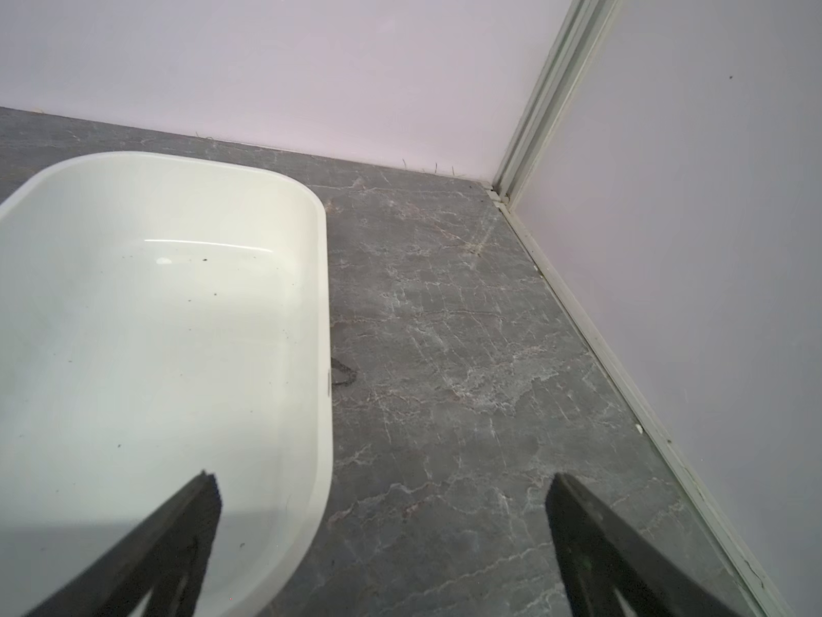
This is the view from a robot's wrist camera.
Please say distance from gripper finger tip until the white tub at (96, 347). Give it in metres. No need to be exact. Number only.
0.20
